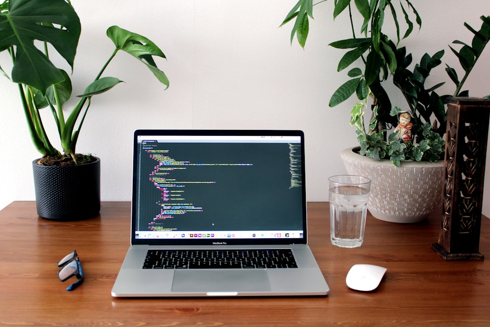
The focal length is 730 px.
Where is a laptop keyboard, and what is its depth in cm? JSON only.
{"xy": [219, 259], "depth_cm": 136.2}
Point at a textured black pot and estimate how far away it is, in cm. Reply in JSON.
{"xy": [67, 190], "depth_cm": 156.7}
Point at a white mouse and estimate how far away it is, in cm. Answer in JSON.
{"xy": [364, 277], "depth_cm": 128.5}
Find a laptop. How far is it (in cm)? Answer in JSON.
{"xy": [219, 216], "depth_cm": 143.5}
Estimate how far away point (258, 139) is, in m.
1.467
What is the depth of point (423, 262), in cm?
138.9
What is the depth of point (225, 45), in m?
1.692
